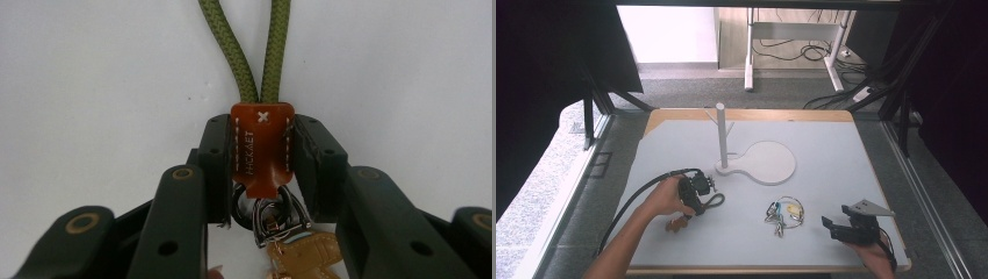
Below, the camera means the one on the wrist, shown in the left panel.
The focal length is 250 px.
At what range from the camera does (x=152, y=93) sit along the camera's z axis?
0.103 meters

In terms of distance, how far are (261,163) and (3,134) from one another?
4.25 inches

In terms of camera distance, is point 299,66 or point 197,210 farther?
point 299,66

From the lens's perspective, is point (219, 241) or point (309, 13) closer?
point (309, 13)

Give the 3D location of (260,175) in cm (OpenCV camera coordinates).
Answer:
(0.5, 1.3, 9.4)

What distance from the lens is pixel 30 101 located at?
4.00 inches

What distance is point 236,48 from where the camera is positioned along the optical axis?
0.097 meters

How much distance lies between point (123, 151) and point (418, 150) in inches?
5.24

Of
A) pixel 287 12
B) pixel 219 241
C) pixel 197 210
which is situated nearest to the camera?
pixel 197 210

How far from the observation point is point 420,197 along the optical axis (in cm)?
12.2

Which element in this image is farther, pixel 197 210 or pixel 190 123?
pixel 190 123

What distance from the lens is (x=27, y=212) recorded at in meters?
0.113

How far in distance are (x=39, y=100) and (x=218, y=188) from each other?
3.35 inches

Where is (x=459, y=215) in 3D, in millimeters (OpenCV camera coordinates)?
(52, 19, 61)

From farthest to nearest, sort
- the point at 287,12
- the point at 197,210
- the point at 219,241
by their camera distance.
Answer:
the point at 219,241 > the point at 287,12 > the point at 197,210

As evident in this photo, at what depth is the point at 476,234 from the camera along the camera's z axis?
0.056 meters

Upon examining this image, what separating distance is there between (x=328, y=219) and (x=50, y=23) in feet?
0.406

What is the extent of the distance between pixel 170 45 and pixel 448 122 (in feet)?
0.414

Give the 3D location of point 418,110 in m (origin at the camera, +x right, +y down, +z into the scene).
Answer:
(0.077, -0.013, 0.112)

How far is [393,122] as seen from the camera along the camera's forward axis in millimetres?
112

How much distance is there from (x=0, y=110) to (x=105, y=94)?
0.043m

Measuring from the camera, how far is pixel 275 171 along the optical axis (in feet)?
0.310

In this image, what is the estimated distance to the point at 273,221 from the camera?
114mm
